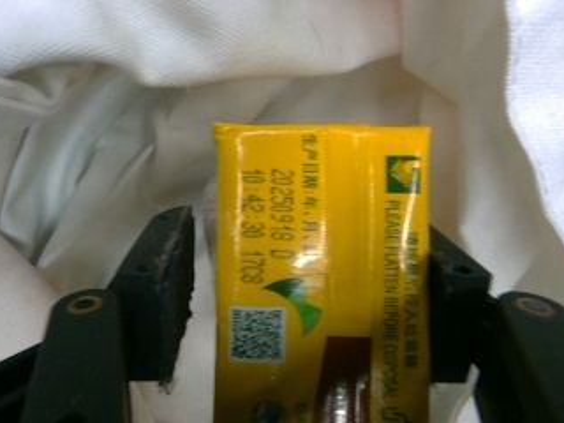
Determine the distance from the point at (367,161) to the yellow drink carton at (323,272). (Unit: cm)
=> Just about 2.2cm.
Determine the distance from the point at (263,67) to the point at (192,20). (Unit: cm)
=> Just about 2.3cm.
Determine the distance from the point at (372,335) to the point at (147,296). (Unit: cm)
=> Just about 4.3cm.
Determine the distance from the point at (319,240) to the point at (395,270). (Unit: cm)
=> Just about 1.5cm.
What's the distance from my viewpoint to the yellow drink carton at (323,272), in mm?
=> Roughly 72mm from the viewpoint.
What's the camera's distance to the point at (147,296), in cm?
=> Approximately 7.1cm.
